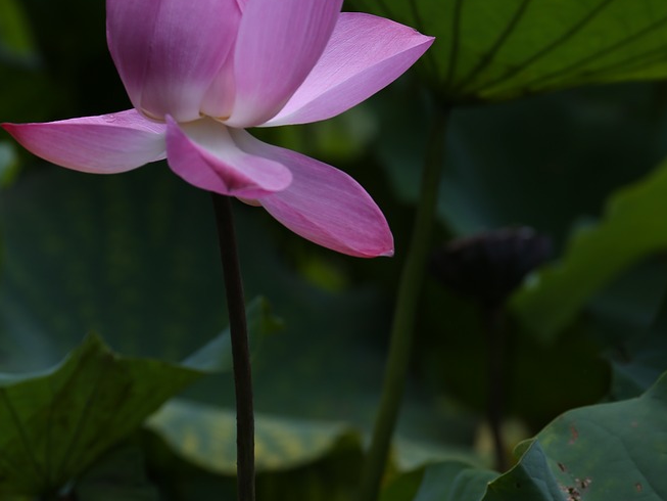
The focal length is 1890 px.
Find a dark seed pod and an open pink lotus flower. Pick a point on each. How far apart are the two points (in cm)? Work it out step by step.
Dark seed pod: at (489, 262), depth ≈ 146.3 cm
Open pink lotus flower: at (234, 56), depth ≈ 77.9 cm
Gap in the image plane ≈ 17.5 cm
Depth gap = 146.3 - 77.9 = 68.4 cm
Distance = √(gap in the image plane² + depth gap²) = √(17.5² + 68.4²) = 70.6 cm
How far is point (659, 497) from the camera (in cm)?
103.0
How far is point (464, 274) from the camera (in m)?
1.48
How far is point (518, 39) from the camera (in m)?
1.24
